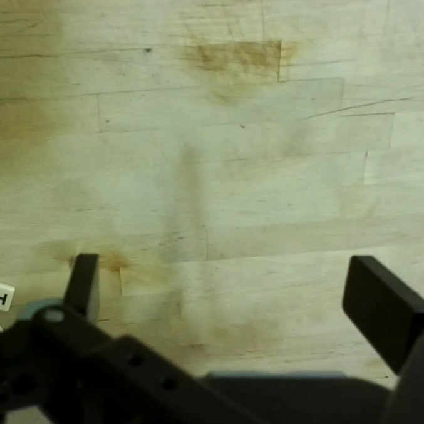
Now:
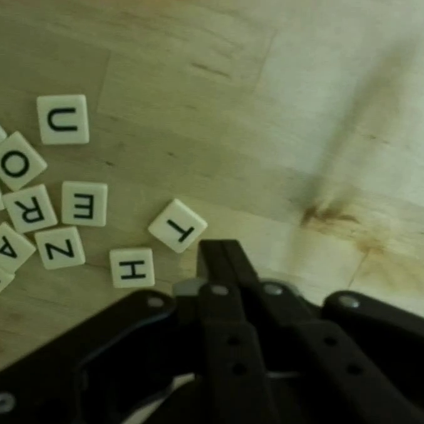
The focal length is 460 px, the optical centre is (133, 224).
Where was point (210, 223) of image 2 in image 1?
[16, 287]
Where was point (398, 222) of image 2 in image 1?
[125, 248]
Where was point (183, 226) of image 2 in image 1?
[0, 295]
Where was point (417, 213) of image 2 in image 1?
[133, 239]
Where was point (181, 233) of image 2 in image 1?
[1, 299]
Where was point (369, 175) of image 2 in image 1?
[91, 229]
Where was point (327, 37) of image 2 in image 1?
[23, 171]
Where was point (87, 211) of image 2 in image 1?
out of view
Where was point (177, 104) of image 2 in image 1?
out of view
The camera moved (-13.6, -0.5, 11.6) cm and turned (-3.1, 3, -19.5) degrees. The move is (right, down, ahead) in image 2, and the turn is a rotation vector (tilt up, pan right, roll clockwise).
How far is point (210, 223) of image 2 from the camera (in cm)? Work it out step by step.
Same point in image 1: (16, 287)
Lens distortion: small
Corrected for the turn = (16, 287) rotated by (3.1, -3, 19.5) degrees = (-19, 216)
Parallax in x = -19 − 210 = -229 px
Pixels from centre = -19 − 133 = -152 px
Depth = (focal length × move right − pixels from centre × move ahead) ÷ parallax = (460 × (-13.6) − (-152) × 11.6) ÷ (-229) = (-6256 − (-1763.2)) ÷ (-229) = -4492.8 ÷ (-229) = 19.6 cm
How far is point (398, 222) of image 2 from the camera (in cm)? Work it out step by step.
Same point in image 1: (125, 248)
Lens distortion: small
Corrected for the turn = (125, 248) rotated by (3.1, -3, 19.5) degrees = (98, 215)
Parallax in x = 98 − 398 = -300 px
Pixels from centre = 98 − 133 = -35 px
Depth = (focal length × move right − pixels from centre × move ahead) ÷ parallax = (460 × (-13.6) − (-35) × 11.6) ÷ (-300) = (-6256 − (-406)) ÷ (-300) = -5850 ÷ (-300) = 19.5 cm
